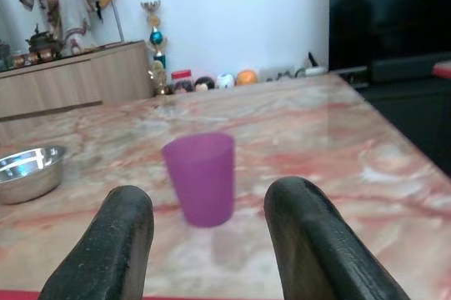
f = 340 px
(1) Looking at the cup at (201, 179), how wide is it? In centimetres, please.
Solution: Approximately 6.2 centimetres.
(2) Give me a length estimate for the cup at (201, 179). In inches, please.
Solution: I make the cup at (201, 179) about 3.9 inches.
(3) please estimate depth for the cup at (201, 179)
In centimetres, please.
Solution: 31.7 centimetres from the camera.
